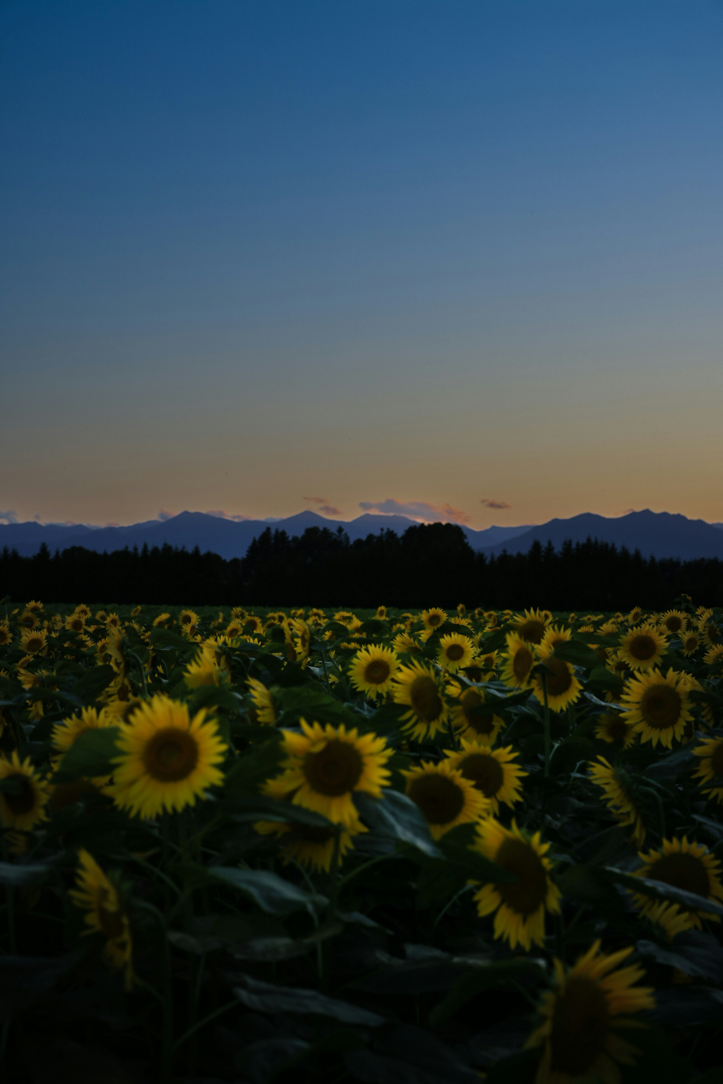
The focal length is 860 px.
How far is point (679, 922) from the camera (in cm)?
131.6
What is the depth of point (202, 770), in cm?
112.0
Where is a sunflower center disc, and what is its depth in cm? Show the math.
Position in the image: (578, 1027)
Opposite edges: (570, 1072), (586, 979)
Span in pixels = √((586 − 570)² + (1072 − 979)²) = 94 px
Physical span ≈ 10.5 cm
Distance from the camera = focal length × physical span ÷ span in pixels = 860 × 10.5 ÷ 94 = 96.1 cm
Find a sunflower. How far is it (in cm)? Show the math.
Position in the image: (104, 914)
Opposite edges: (79, 852), (132, 983)
Span in pixels = √((132 − 79)² + (983 − 852)²) = 141 px
Physical span ≈ 16.4 cm
Distance from the camera = focal length × physical span ÷ span in pixels = 860 × 16.4 ÷ 141 = 100.0 cm
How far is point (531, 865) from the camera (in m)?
1.190
